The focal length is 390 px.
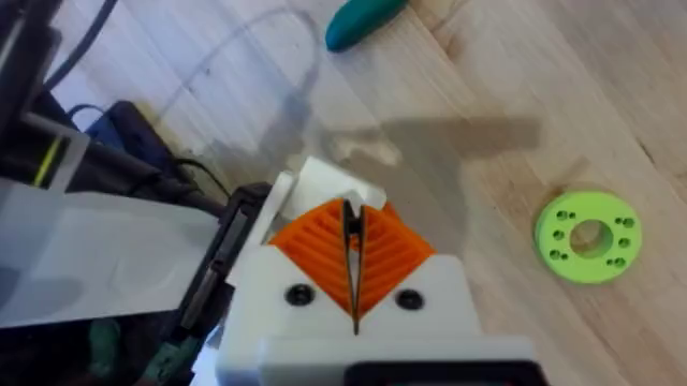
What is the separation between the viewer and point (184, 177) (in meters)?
0.412

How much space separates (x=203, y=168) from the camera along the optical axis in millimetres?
418

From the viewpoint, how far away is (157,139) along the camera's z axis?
41.4 cm

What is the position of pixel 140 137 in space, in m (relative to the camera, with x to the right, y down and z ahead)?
(-0.218, -0.052, 0.411)

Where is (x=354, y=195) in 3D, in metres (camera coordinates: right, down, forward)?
(0.004, 0.005, 0.222)

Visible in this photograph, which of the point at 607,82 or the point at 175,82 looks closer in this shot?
the point at 607,82

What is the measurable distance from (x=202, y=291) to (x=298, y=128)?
221 mm

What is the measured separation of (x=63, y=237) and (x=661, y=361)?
1.678 feet

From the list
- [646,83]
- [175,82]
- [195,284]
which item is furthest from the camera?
[175,82]

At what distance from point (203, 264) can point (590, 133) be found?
35.7 cm

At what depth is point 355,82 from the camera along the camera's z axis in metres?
0.388

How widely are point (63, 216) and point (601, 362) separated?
0.474 m

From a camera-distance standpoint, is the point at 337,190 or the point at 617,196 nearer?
the point at 337,190

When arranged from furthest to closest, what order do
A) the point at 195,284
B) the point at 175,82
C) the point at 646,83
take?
the point at 175,82, the point at 646,83, the point at 195,284

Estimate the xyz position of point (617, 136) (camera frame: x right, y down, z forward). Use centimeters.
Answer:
(25.2, -4.8, 36.7)

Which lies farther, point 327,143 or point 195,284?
point 327,143

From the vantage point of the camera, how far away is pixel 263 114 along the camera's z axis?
403mm

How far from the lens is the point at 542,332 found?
401mm

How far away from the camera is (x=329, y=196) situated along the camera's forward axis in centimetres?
22.1

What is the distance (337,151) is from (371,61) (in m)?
0.095

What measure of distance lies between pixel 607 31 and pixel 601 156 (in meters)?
0.113

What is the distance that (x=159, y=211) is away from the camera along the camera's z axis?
7.46 inches

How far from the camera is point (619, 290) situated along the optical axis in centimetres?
38.6
